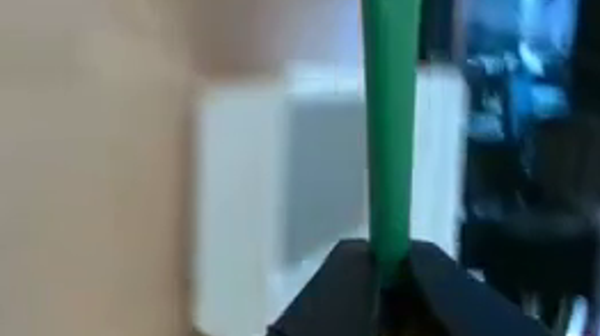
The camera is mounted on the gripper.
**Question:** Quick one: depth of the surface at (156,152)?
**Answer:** It's 29.1 centimeters away.

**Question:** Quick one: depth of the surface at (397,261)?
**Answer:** It's 9.6 centimeters away.

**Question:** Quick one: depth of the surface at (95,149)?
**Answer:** It's 25.9 centimeters away.

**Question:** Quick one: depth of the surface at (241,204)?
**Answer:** It's 30.6 centimeters away.

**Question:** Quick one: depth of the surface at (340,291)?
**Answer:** It's 8.6 centimeters away.

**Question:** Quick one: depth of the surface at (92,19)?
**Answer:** It's 25.0 centimeters away.

